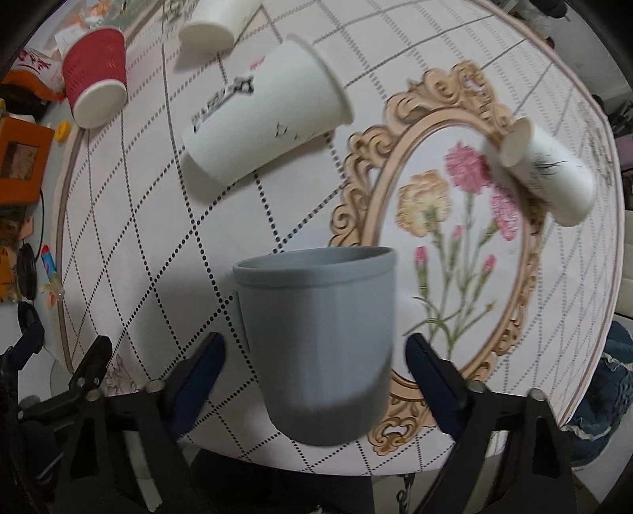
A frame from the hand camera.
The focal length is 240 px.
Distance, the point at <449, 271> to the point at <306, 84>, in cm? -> 15.6 centimeters.
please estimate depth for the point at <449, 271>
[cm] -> 16.4 centimeters.
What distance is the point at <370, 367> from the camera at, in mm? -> 98 millimeters.
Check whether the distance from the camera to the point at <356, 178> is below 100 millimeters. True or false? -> False.
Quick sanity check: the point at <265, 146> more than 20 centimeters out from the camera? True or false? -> False.
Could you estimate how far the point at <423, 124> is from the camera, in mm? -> 150 millimeters.
